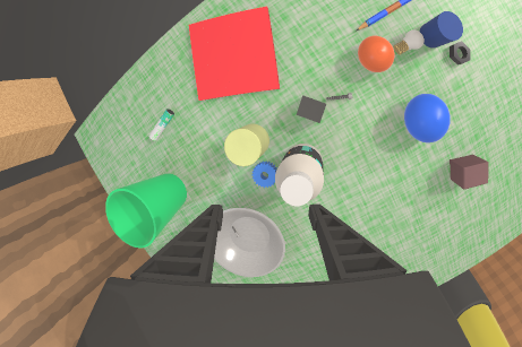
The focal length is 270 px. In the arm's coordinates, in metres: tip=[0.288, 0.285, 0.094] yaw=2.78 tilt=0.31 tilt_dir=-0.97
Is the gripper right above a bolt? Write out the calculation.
Bolt: at (341, 96)
Going straight down, the gripper lands at: (287, 164)
Offset right in the picture ≈ 0.055 m
Offset up in the picture ≈ 0.069 m
Picture right, in the arm's axes = (cos(yaw), sin(yaw)) = (cos(2.78), sin(2.78)) = (-0.935, 0.354)
Picture up, in the arm's axes = (-sin(yaw), cos(yaw)) = (-0.354, -0.935)
Move = offset right * picture right + offset up * picture up = 0.055 * (-0.935, 0.354) + 0.069 * (-0.354, -0.935) = (-0.076, -0.045) m
New position = tip + move = (0.288, 0.285) + (-0.076, -0.045) = (0.212, 0.240) m
Length of the move = sqrt((-0.076)^2 + (-0.045)^2) = 0.088 m
Lined up (within 0.02 m)? 0.088 >= 0.02, so no
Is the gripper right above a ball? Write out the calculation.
Ball: at (376, 53)
Going straight down, the gripper lands at: (287, 164)
Offset right in the picture ≈ 0.089 m
Offset up in the picture ≈ 0.118 m
Picture right, in the arm's axes = (cos(yaw), sin(yaw)) = (cos(2.78), sin(2.78)) = (-0.935, 0.354)
Picture up, in the arm's axes = (-sin(yaw), cos(yaw)) = (-0.354, -0.935)
Move = offset right * picture right + offset up * picture up = 0.089 * (-0.935, 0.354) + 0.118 * (-0.354, -0.935) = (-0.125, -0.079) m
New position = tip + move = (0.288, 0.285) + (-0.125, -0.079) = (0.163, 0.206) m
Length of the move = sqrt((-0.125)^2 + (-0.079)^2) = 0.148 m
Lined up (within 0.02 m)? 0.148 >= 0.02, so no
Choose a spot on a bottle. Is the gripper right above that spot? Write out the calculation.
Bottle: at (300, 174)
Going straight down, the gripper lands at: (287, 164)
Offset right in the picture ≈ 0.015 m
Offset up in the picture ≈ -0.003 m
Picture right, in the arm's axes = (cos(yaw), sin(yaw)) = (cos(2.78), sin(2.78)) = (-0.935, 0.354)
Picture up, in the arm's axes = (-sin(yaw), cos(yaw)) = (-0.354, -0.935)
Move = offset right * picture right + offset up * picture up = 0.015 * (-0.935, 0.354) + (-0.003) * (-0.354, -0.935) = (-0.013, 0.008) m
New position = tip + move = (0.288, 0.285) + (-0.013, 0.008) = (0.275, 0.293) m
Length of the move = sqrt((-0.013)^2 + 0.008^2) = 0.015 m
Lined up (within 0.02 m)? 0.015 < 0.02, so yes
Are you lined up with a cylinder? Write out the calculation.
Cylinder: at (246, 145)
Going straight down, the gripper lands at: (287, 164)
Offset right in the picture ≈ -0.049 m
Offset up in the picture ≈ 0.011 m
Picture right, in the arm's axes = (cos(yaw), sin(yaw)) = (cos(2.78), sin(2.78)) = (-0.935, 0.354)
Picture up, in the arm's axes = (-sin(yaw), cos(yaw)) = (-0.354, -0.935)
Move = offset right * picture right + offset up * picture up = -0.049 * (-0.935, 0.354) + 0.011 * (-0.354, -0.935) = (0.042, -0.028) m
New position = tip + move = (0.288, 0.285) + (0.042, -0.028) = (0.330, 0.257) m
Length of the move = sqrt(0.042^2 + (-0.028)^2) = 0.050 m
Lined up (within 0.02 m)? 0.050 >= 0.02, so no
